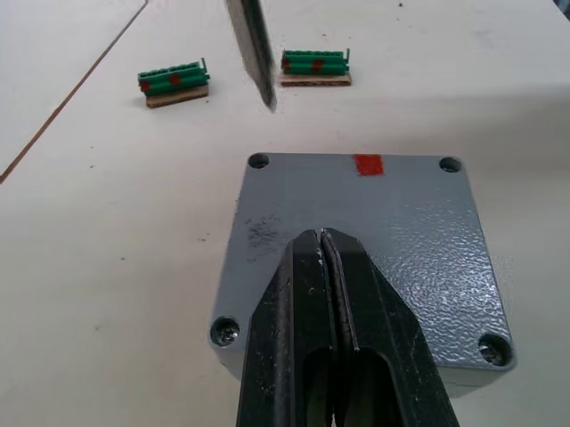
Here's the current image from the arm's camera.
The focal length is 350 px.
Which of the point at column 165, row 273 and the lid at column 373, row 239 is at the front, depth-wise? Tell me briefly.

The lid at column 373, row 239, it seems.

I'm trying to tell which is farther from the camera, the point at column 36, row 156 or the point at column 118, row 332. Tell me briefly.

The point at column 36, row 156, I'd say.

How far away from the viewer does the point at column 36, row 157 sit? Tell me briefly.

0.221 metres.

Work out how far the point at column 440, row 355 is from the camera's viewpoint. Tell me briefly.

0.082 metres or so.

